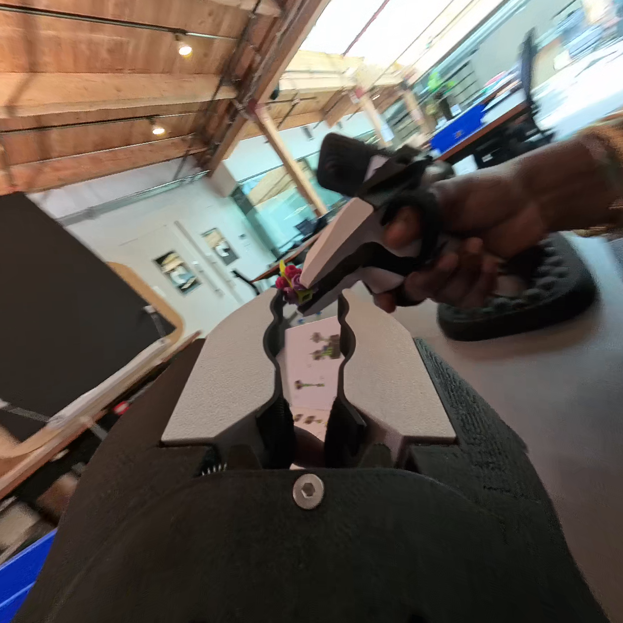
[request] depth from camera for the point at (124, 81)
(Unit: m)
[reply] 3.07
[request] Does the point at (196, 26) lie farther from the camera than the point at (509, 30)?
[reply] nope
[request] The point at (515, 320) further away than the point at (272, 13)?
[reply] nope
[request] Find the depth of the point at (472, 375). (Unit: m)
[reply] 0.22
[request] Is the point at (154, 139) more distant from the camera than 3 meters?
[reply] yep
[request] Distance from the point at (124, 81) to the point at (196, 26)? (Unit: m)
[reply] 1.08
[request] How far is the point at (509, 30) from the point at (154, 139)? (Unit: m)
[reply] 6.18
